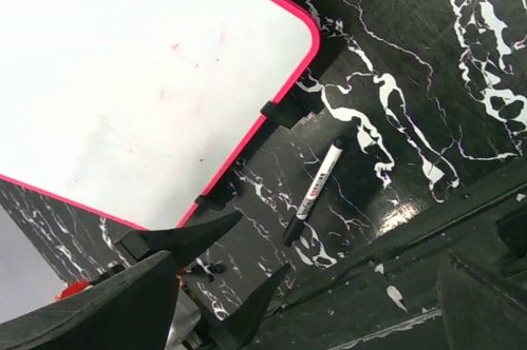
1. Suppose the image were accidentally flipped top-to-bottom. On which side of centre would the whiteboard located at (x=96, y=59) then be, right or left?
left
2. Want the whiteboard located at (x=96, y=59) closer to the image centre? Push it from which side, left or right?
left
